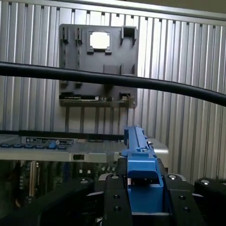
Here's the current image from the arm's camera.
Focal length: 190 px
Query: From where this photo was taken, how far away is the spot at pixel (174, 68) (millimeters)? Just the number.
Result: 515
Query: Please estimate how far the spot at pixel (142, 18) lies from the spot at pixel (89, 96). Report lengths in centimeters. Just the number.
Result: 27.4
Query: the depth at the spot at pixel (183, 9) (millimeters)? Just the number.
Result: 513
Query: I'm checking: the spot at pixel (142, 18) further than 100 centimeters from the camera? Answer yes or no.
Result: no
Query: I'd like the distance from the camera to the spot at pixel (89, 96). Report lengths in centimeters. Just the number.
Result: 43.0
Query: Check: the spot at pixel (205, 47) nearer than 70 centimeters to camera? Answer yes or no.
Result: yes
